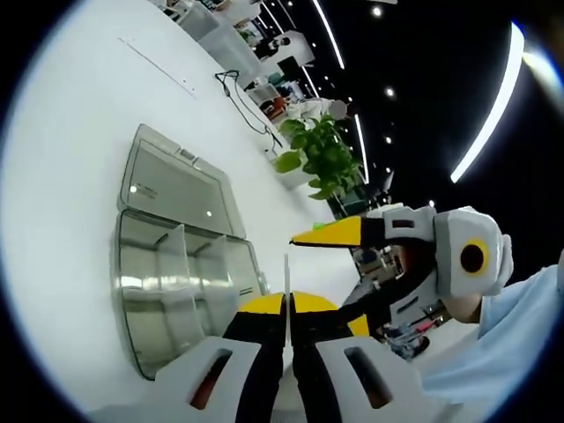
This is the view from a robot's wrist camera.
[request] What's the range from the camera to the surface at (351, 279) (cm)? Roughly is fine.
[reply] The depth is 108 cm.
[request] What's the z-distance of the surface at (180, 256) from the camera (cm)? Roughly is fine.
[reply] Looks like 12 cm.
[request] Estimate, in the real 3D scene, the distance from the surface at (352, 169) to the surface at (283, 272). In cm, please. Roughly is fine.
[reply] About 46 cm, straight-line.
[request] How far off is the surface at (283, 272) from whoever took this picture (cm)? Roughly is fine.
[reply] The surface at (283, 272) sits about 36 cm away.
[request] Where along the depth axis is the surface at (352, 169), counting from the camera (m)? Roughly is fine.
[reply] It's about 0.64 m away.
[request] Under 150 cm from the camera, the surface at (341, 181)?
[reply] yes
